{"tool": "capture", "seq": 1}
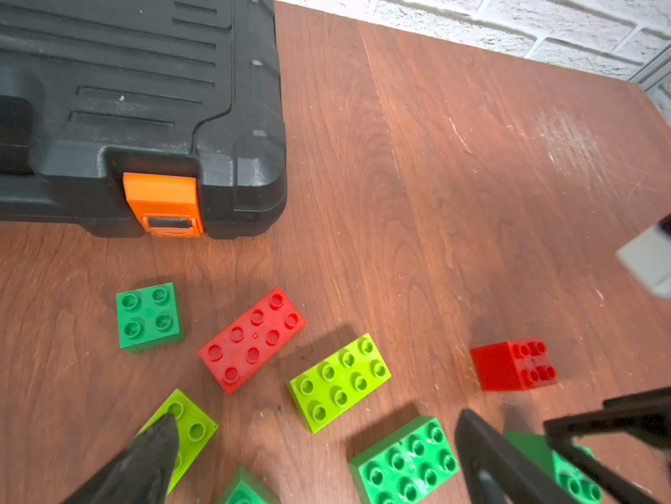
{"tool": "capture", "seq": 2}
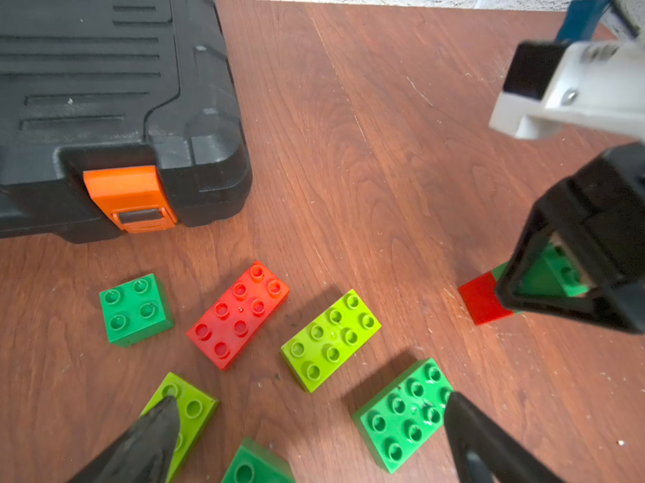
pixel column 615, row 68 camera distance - 135 millimetres.
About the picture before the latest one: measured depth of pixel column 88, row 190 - 141 millimetres.
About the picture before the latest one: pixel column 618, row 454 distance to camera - 241 millimetres.
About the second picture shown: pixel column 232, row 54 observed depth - 319 millimetres.
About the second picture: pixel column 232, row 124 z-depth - 172 millimetres.
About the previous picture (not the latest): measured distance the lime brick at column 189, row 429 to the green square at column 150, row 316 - 66 millimetres.
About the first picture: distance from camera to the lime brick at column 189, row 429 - 147 millimetres.
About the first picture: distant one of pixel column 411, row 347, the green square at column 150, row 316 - Pixel column 411, row 347.
